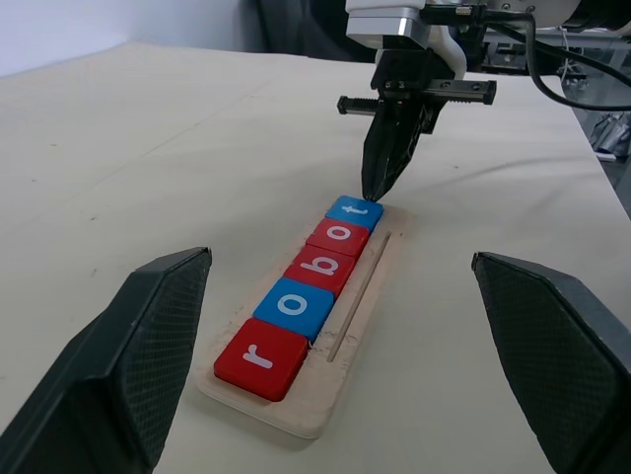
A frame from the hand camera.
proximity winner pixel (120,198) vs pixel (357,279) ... pixel (357,279)
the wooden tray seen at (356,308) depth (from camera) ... 183 millimeters
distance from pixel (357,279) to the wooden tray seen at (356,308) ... 21 millimeters
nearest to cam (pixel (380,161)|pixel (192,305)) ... pixel (192,305)
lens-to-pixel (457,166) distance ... 293 millimeters
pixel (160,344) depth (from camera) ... 69 millimeters
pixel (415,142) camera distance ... 272 millimeters
